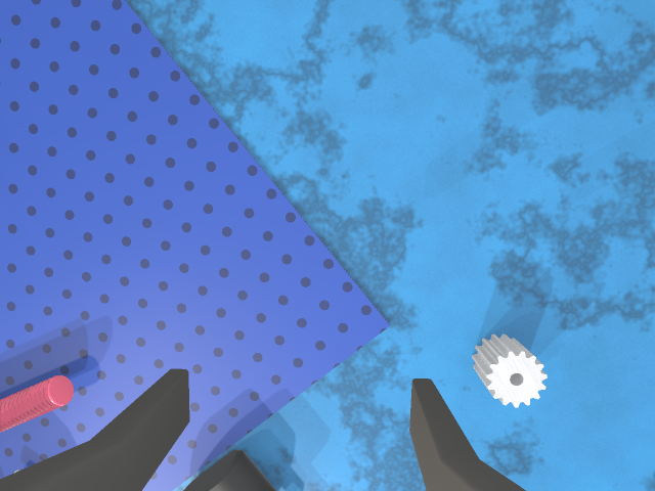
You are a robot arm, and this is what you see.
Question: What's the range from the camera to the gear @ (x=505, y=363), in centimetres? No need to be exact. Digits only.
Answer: 18

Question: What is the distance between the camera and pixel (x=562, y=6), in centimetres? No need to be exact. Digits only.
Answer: 18

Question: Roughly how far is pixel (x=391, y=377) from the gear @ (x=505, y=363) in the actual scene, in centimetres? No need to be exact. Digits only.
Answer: 6

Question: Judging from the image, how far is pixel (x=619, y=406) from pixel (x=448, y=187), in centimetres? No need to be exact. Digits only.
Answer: 14

